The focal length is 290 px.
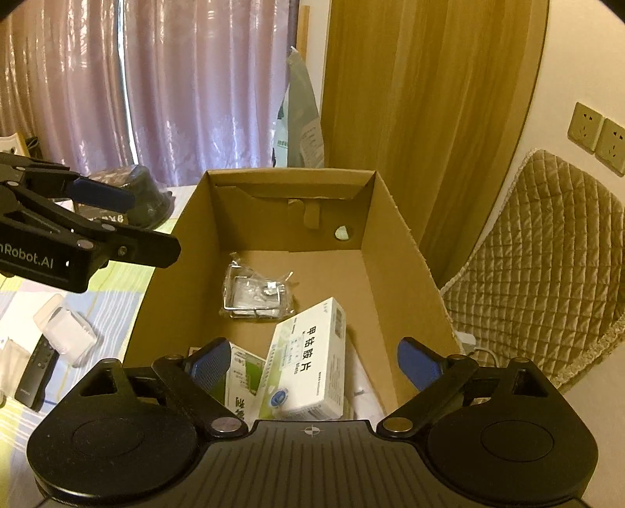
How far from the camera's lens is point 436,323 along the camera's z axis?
0.195m

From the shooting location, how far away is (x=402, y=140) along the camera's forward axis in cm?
54.2

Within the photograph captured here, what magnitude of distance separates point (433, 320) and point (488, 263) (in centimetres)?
53.7

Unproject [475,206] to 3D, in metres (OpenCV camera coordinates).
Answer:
(0.438, -0.171, 0.682)

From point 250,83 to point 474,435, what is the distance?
138.0 cm

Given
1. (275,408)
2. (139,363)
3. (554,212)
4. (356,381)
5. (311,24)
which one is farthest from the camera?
(311,24)

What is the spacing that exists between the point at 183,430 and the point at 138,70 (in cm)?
151.0

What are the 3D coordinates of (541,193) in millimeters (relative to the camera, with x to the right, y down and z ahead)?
(471, -159, 445)

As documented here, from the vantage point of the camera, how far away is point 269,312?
0.317 m

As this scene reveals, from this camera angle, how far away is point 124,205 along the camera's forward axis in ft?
0.605

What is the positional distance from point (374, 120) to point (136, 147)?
1254 millimetres

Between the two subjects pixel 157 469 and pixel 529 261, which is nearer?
pixel 157 469

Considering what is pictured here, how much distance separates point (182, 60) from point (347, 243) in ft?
4.047

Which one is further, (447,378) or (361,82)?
(361,82)

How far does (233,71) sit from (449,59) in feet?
3.231

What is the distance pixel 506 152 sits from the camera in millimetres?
563

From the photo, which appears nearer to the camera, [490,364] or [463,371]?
[463,371]

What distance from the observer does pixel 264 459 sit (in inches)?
1.85

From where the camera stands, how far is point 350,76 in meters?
0.442

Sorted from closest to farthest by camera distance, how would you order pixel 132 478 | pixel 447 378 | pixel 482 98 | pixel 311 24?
1. pixel 132 478
2. pixel 447 378
3. pixel 482 98
4. pixel 311 24

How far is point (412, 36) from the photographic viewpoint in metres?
0.382

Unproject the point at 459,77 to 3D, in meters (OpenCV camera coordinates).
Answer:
(0.299, -0.390, 0.438)

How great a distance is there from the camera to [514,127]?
0.513 m
